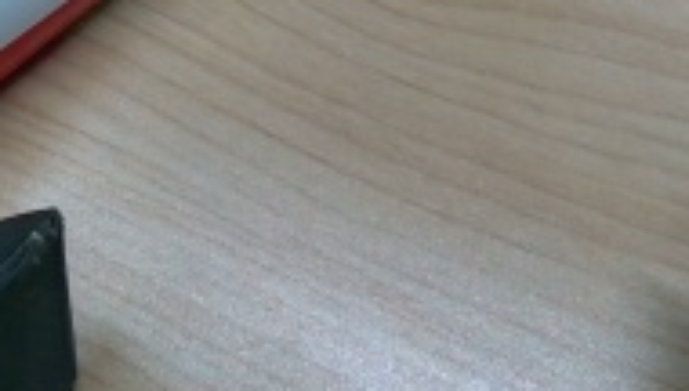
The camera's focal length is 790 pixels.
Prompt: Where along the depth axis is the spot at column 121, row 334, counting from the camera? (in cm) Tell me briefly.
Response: It's about 10.3 cm away.

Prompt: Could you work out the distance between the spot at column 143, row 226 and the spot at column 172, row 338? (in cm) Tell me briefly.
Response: Straight line: 1.7 cm.

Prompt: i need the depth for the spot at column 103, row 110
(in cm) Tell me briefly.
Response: I'd say 12.0 cm.

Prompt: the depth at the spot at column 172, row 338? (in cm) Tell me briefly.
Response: About 10.3 cm from the camera.

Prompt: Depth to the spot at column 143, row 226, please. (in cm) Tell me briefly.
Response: The depth is 11.1 cm.

